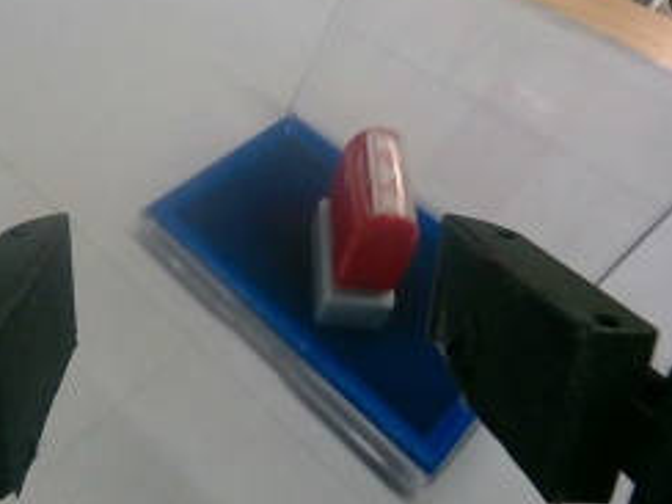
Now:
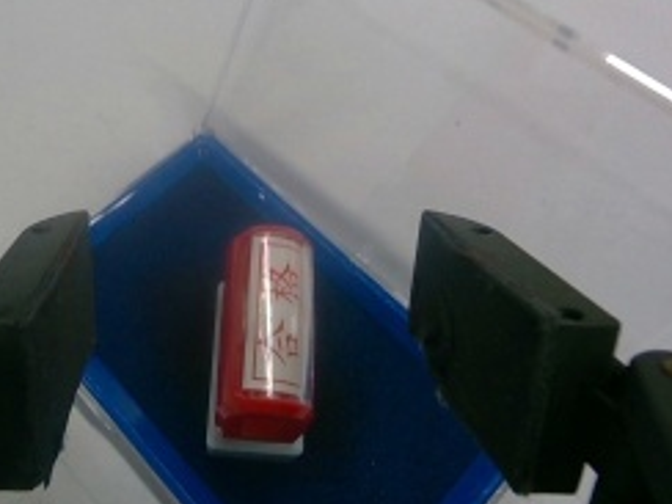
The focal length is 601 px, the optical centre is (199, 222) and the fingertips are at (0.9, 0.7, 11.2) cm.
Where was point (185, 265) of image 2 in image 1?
[281, 203]
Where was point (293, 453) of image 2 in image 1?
[387, 305]
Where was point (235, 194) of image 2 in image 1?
[317, 159]
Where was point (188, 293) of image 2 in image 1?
[285, 220]
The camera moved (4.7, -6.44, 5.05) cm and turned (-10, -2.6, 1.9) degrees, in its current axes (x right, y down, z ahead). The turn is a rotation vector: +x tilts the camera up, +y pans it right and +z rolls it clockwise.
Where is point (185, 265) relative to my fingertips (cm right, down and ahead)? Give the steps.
In image 1: (281, 203)
Lens distortion: small
Corrected for the turn = (281, 203) rotated by (10, 2.6, -1.9) degrees = (309, 93)
Parallax in y = 93 - 265 = -172 px
Pixels from centre = 93 - 222 = -129 px
Depth = (focal length * move down - pixels from centre * move ahead) / parallax = (601 * (-6.44) - (-129) * 5.05) / (-172) = (-3870.44 - (-651.45)) / (-172) = -3218.99 / (-172) = 18.7 cm
Right of the camera = (x - centre x) * depth / focal length = (185 - 199) * 18.7 / 601 = -0.4 cm
Down from the camera = (y - centre y) * depth / focal length = (265 - 222) * 18.7 / 601 = 1.3 cm
Offset = (right, down, depth) - fingertips = (-0.4, 1.3, 18.7) - (0.9, 0.7, 11.2) = (-1.3, 0.6, 7.5) cm
Is that point where the fingertips would close? no
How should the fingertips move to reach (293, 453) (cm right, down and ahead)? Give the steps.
In image 1: (387, 305)
Lens distortion: small
Corrected for the turn = (387, 305) rotated by (10, 2.6, -1.9) degrees = (417, 193)
Parallax in y = 193 - 453 = -260 px
Pixels from centre = 193 - 222 = -29 px
Depth = (focal length * move down - pixels from centre * move ahead) / parallax = (601 * (-6.44) - (-29) * 5.05) / (-260) = (-3870.44 - (-146.45)) / (-260) = -3723.99 / (-260) = 14.3 cm
Right of the camera = (x - centre x) * depth / focal length = (293 - 199) * 14.3 / 601 = 2.2 cm
Down from the camera = (y - centre y) * depth / focal length = (453 - 222) * 14.3 / 601 = 5.5 cm
Offset = (right, down, depth) - fingertips = (2.2, 5.5, 14.3) - (0.9, 0.7, 11.2) = (1.3, 4.8, 3.1) cm
Is that point where the fingertips would close? no
